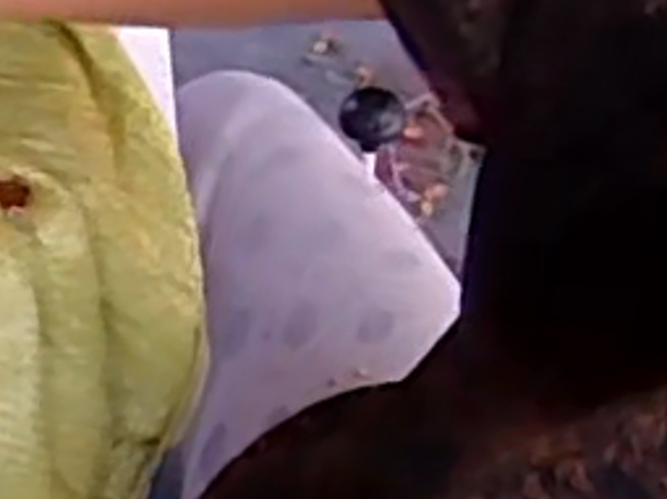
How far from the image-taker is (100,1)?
1.281 ft

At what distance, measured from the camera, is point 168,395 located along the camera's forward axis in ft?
1.740

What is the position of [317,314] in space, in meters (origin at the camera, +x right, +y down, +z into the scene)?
(-0.007, 0.026, 0.609)

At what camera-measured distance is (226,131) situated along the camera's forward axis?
69.7cm

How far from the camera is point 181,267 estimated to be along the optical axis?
20.67 inches

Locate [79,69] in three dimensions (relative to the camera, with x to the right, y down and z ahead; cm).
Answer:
(-8.2, -5.9, 49.0)

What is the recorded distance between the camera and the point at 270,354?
0.600 meters

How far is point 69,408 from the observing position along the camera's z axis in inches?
18.89

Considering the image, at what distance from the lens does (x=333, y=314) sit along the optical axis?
608 mm

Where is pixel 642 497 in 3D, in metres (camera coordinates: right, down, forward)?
(0.058, 0.047, 0.297)

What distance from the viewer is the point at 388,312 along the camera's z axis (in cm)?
60.8

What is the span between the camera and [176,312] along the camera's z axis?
0.521 metres
